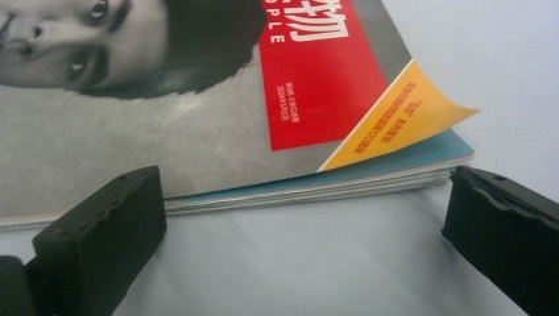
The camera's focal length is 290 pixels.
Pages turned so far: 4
[request] Say whether the point at (237, 152) sits closer to the lens than the point at (277, 104) does. True or false?
[reply] True
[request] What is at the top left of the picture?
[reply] It is a printed black-and-white picture of a person's face.
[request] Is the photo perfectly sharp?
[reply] No, it looks a bit soft and the small print is hard to read.
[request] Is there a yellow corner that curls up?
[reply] Yes, a yellow corner on the right curls upward.
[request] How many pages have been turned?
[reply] 4 pages have been turned so far.
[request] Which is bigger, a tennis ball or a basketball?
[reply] A basketball is bigger than a tennis ball.
